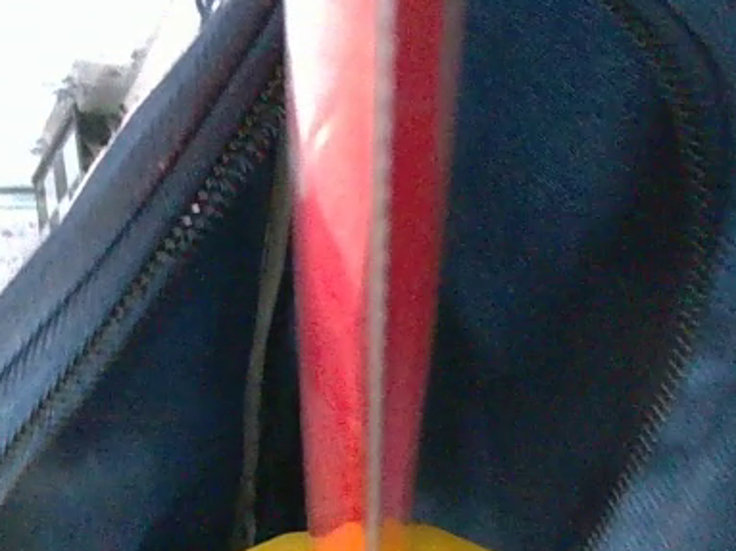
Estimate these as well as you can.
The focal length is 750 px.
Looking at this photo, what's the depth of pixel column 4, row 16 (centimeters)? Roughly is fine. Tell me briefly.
57cm or so.
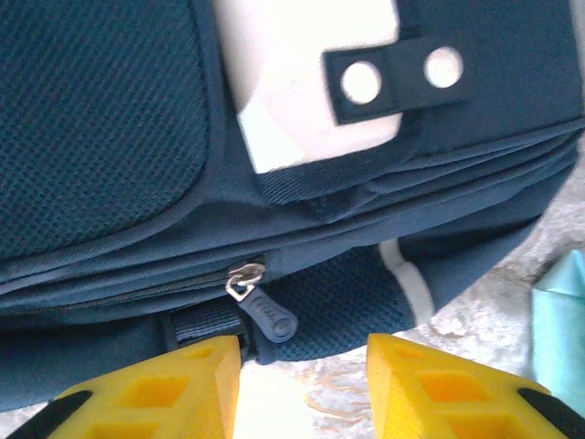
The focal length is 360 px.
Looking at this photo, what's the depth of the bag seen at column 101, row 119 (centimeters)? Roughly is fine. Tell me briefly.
10cm or so.
